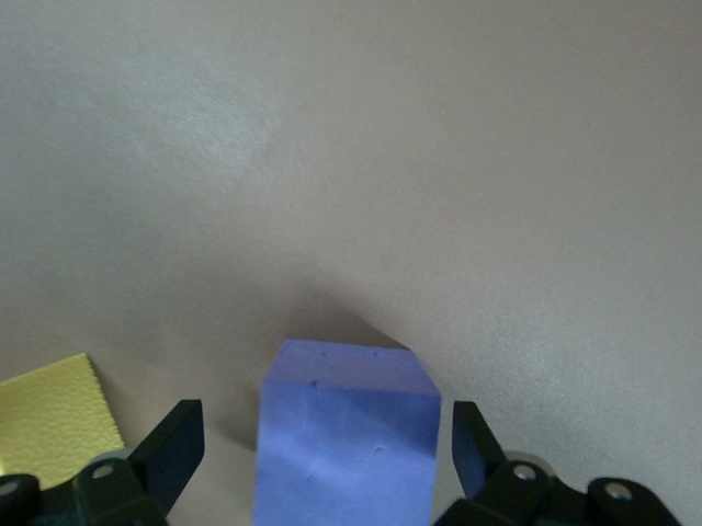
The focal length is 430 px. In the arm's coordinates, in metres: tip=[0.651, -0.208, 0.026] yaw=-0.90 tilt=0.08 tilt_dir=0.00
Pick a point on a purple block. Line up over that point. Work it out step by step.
Purple block: at (344, 437)
Where the gripper would land: (327, 428)
Gap right in the picture ~ 0.006 m
Gap up in the picture ~ 0.008 m (as if seen from straight overhead; perspective puts the point's pixel below the landing spot)
Picture right, in the arm's axes = (cos(yaw), sin(yaw)) = (cos(-0.90), sin(-0.90)) = (0.622, -0.783)
Picture up, in the arm's axes = (-sin(yaw), cos(yaw)) = (0.783, 0.622)
Move = gap right * picture right + gap up * picture up = 0.006 * (0.622, -0.783) + 0.008 * (0.783, 0.622) = (0.010, 0.000) m
Goal = tip + move = (0.651, -0.208) + (0.010, 0.000) = (0.661, -0.208) m
Length of the move = sqrt(0.010**2 + 0.000**2) = 0.010 m
Lined up before the move (within 0.02 m)? 0.010 < 0.02, so yes
